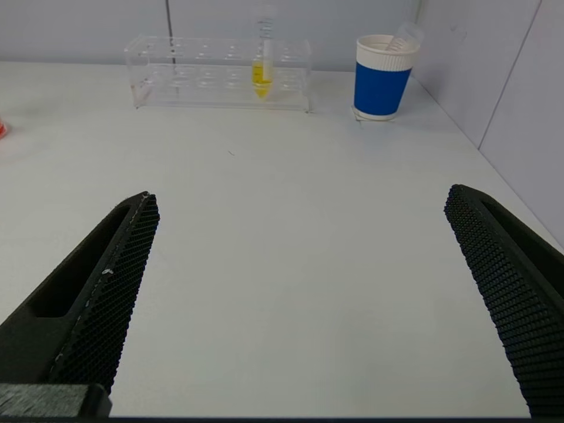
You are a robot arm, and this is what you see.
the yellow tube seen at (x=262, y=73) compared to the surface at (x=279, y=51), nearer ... yellow tube seen at (x=262, y=73)
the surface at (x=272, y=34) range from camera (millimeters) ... 640
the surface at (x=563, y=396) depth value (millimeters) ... 74
